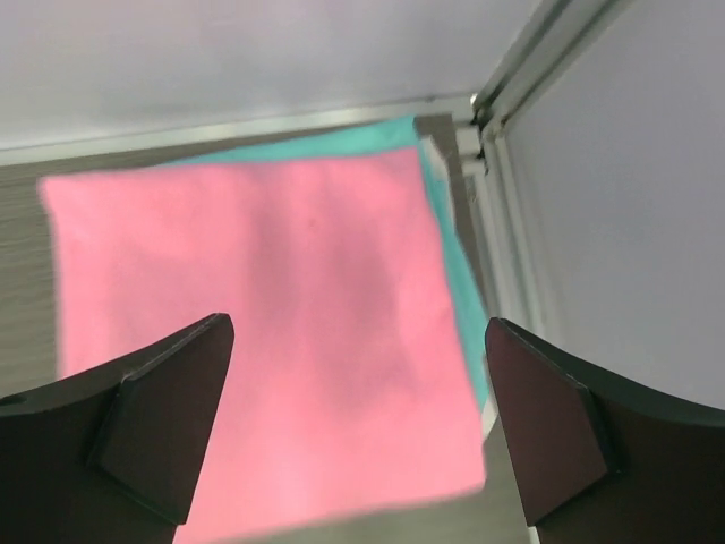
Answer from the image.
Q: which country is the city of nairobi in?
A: kenya
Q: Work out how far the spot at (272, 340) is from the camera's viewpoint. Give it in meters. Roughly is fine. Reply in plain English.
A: The distance from the camera to the spot at (272, 340) comes out to 0.27m.
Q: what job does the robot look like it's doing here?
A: probably folding or stacking fabric
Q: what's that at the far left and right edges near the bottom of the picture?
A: those are the dark fingers of the gripper.
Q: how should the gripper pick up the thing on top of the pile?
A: pinch an edge or corner gently
